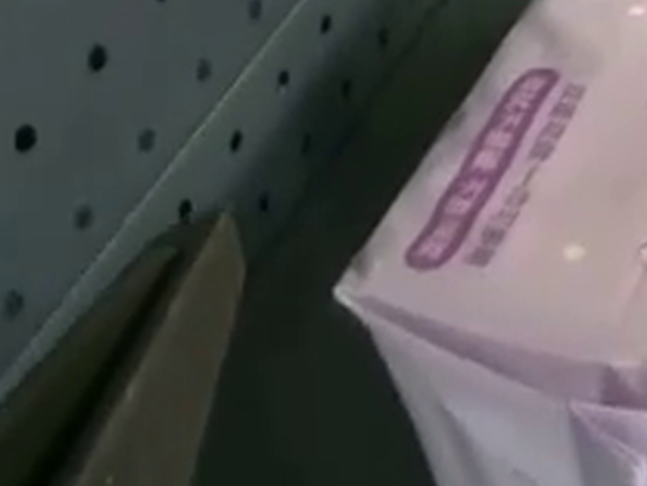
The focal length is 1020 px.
I want to know how far the point at x=471, y=213 is from the camera. Report lengths in centimeters.

16.4

From the point at x=471, y=213, how far is the point at x=623, y=322 in centimeters?

3.4

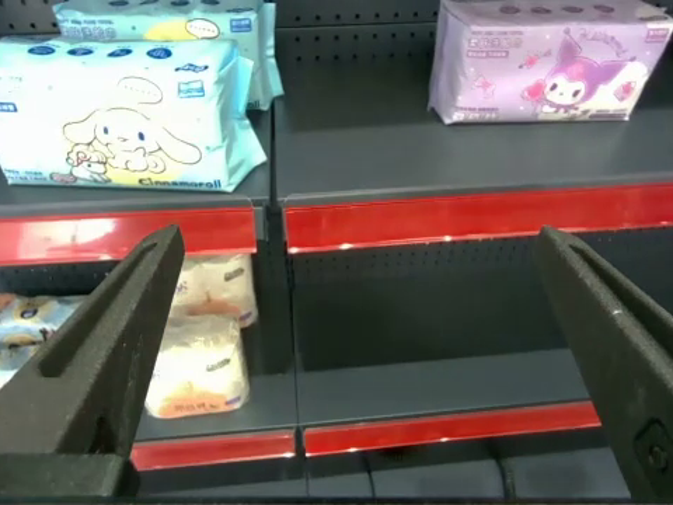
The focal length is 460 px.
I want to know how far the point at x=414, y=20 is from the camera. Report lengths in centimeters.

59.0

From the point at x=77, y=185, how far is the point at x=414, y=20 in centimeters?

44.2

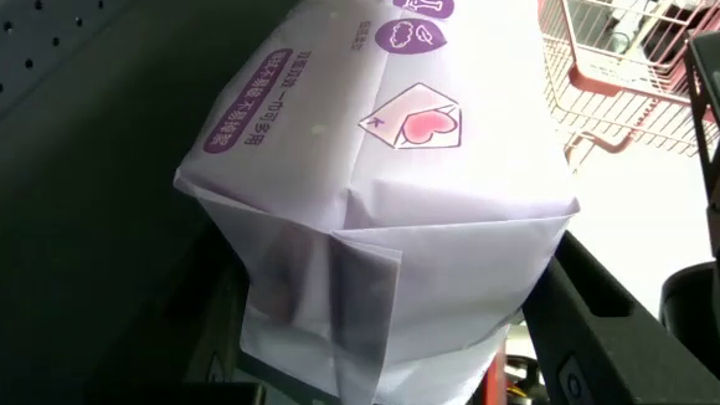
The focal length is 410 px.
I want to know how far the point at x=373, y=377 is from the camera. Report lengths in centimeters.

10.3

From the point at x=30, y=178, how far is the point at x=373, y=377 in centimeters?

21.2

